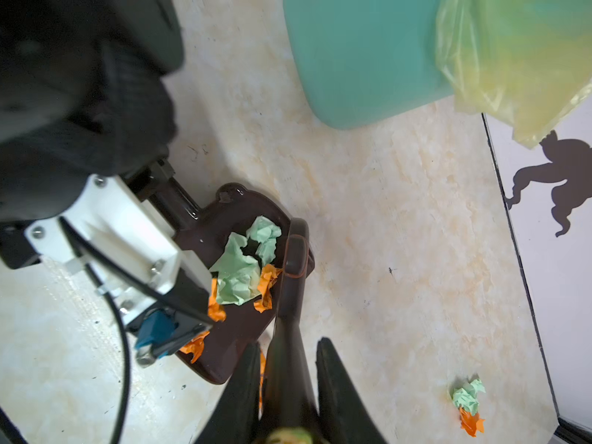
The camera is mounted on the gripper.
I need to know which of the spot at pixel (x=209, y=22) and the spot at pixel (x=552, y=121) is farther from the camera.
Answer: spot at pixel (x=209, y=22)
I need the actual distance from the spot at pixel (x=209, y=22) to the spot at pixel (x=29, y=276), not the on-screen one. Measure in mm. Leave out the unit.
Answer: 283
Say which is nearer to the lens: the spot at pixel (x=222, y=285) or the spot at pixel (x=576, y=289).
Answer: spot at pixel (x=222, y=285)
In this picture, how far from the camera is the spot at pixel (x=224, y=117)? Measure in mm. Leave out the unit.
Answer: 265
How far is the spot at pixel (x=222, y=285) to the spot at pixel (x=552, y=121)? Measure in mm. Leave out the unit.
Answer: 280
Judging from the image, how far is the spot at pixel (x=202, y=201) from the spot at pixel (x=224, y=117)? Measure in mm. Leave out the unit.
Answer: 89
